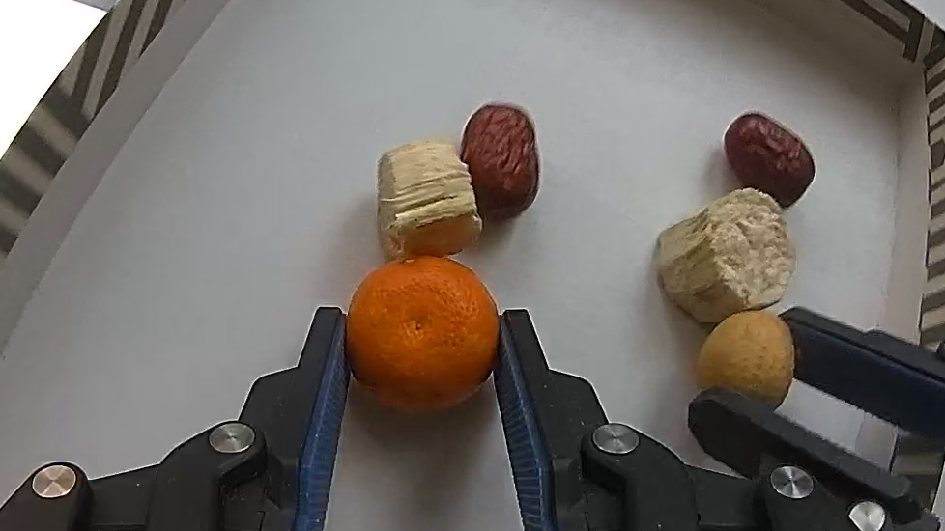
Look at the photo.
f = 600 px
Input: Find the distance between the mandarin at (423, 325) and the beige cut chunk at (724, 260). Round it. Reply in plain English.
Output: Approximately 7cm.
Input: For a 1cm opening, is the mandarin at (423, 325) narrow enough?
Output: No
